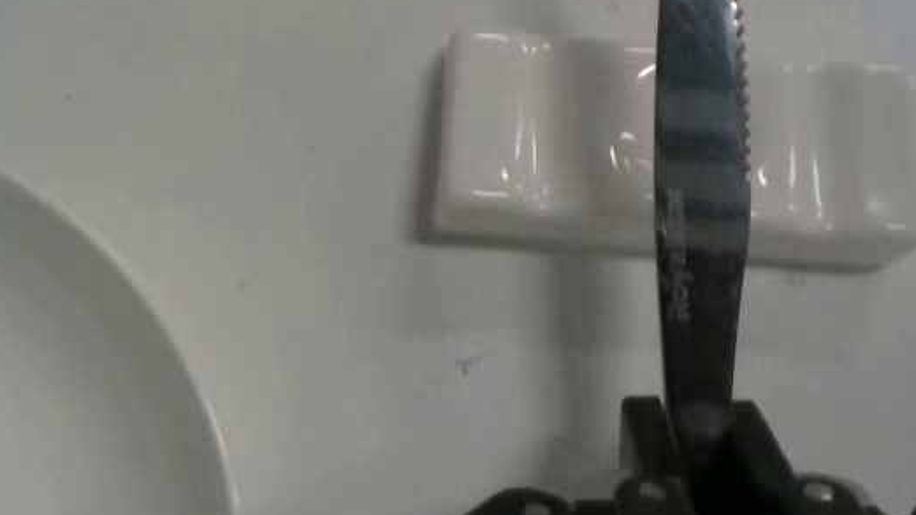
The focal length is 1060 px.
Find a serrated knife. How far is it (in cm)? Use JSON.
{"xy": [702, 201], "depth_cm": 16.6}
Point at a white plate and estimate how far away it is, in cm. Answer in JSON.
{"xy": [67, 464], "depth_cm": 21.0}
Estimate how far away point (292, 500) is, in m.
0.220
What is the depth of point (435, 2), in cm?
24.0
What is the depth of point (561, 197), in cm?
21.9
